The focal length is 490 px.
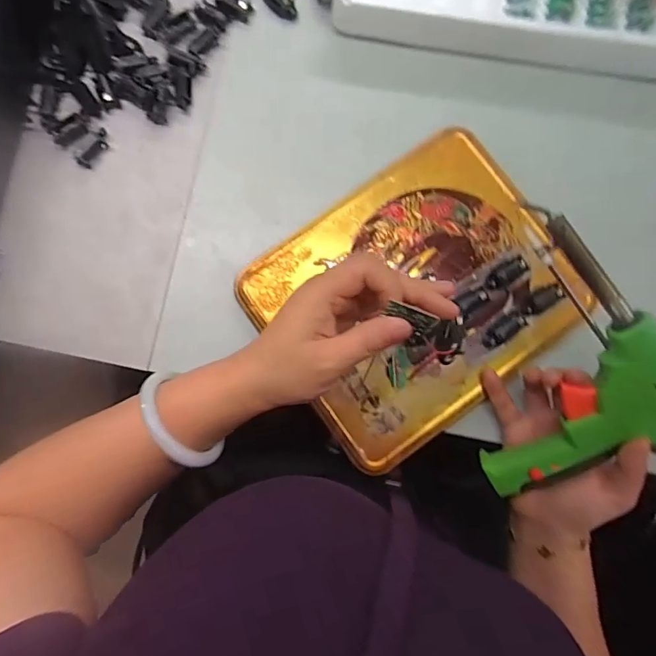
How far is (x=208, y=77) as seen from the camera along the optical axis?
404 mm

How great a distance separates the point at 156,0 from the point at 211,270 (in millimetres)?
243

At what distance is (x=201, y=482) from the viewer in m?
0.440

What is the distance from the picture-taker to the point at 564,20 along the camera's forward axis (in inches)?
15.58

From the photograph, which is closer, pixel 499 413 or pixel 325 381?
pixel 325 381

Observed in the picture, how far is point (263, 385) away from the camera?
0.277 metres

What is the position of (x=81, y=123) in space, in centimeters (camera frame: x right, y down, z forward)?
(-21.0, -17.4, 39.2)

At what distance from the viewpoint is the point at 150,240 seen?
1.299 ft

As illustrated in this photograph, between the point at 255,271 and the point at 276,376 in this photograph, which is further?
the point at 255,271

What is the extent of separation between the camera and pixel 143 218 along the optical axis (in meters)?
0.397

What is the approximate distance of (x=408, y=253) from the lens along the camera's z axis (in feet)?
1.300

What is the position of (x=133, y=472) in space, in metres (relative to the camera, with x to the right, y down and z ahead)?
(-0.127, 0.094, 0.320)

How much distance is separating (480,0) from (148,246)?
13.55 inches

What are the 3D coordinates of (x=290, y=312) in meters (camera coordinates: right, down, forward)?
(-0.021, -0.009, 0.270)

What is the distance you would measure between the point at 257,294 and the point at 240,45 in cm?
22.5

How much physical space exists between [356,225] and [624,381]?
0.213 m

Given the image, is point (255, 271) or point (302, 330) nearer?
point (302, 330)

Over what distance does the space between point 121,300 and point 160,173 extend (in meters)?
0.112

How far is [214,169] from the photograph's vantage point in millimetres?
408

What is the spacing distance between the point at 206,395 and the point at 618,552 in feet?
1.742

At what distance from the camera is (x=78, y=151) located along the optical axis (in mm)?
393
